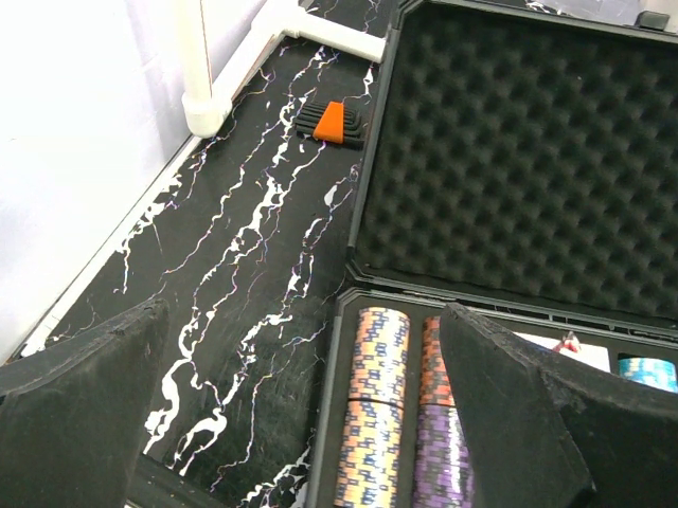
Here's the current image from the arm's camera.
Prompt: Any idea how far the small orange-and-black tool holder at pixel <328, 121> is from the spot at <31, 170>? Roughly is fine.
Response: About 285 mm.

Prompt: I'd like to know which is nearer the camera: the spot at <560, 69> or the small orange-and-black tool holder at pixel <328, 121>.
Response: The spot at <560, 69> is closest.

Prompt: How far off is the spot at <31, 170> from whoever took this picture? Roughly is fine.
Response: 322 mm.

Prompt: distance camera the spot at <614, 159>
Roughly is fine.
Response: Close to 353 mm.

